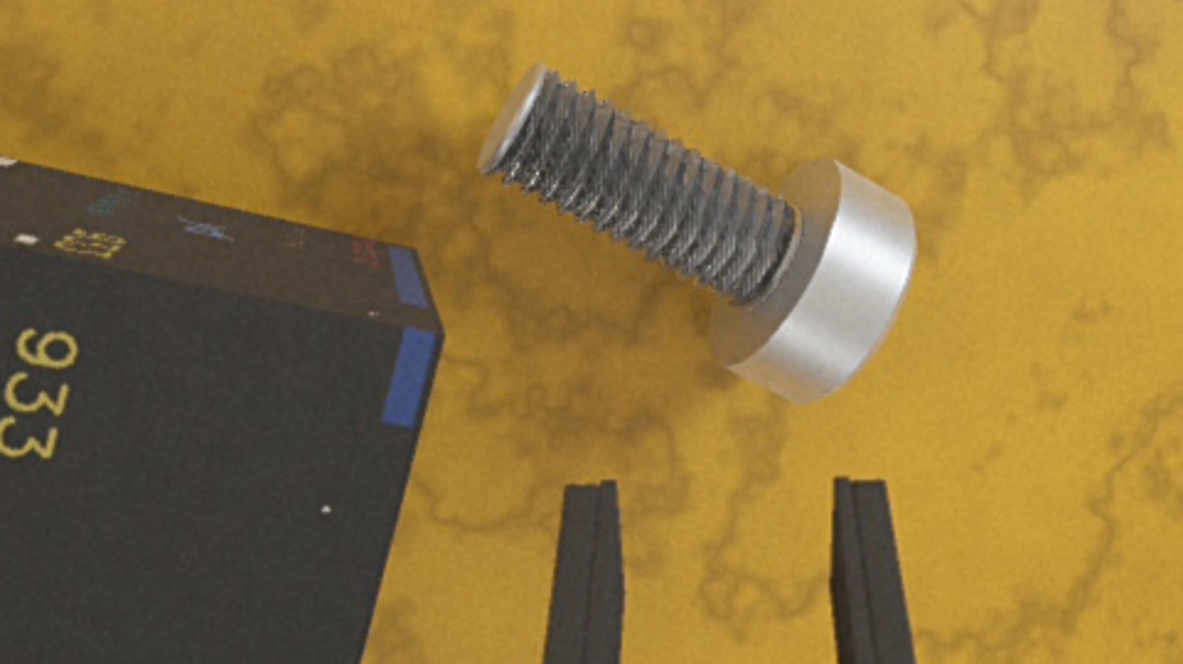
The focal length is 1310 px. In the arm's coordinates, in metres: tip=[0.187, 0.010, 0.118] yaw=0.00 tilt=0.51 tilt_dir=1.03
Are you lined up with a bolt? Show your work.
Bolt: pixel (721, 232)
Spot straight below the gripper: (544, 299)
Offset right in the picture ~ 0.024 m
Offset up in the picture ~ 0.014 m
Picture right, in the arm's axes = (cos(yaw), sin(yaw)) = (cos(0.00), sin(0.00)) = (1.000, 0.000)
Picture up, in the arm's axes = (-sin(yaw), cos(yaw)) = (0.000, 1.000)
Move = offset right * picture right + offset up * picture up = 0.024 * (1.000, 0.000) + 0.014 * (0.000, 1.000) = (0.024, 0.014) m
Target = tip + move = (0.187, 0.010) + (0.024, 0.014) = (0.211, 0.024) m
Length of the move = sqrt(0.024**2 + 0.014**2) = 0.028 m
Lined up (within 0.02 m)? 0.028 >= 0.02, so no
